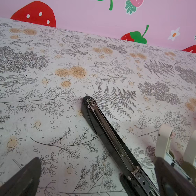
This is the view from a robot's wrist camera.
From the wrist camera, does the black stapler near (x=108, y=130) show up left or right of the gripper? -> right
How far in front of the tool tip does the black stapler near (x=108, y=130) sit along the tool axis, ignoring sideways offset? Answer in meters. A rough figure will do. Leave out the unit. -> 0.09
